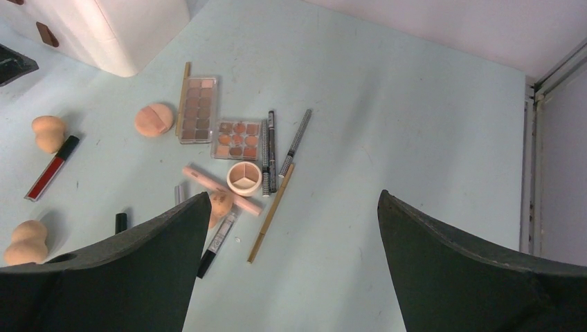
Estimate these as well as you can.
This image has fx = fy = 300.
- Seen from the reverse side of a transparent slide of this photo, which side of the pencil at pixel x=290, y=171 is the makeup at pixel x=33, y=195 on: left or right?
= right
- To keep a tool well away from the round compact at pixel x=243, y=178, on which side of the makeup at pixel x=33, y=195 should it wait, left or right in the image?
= left
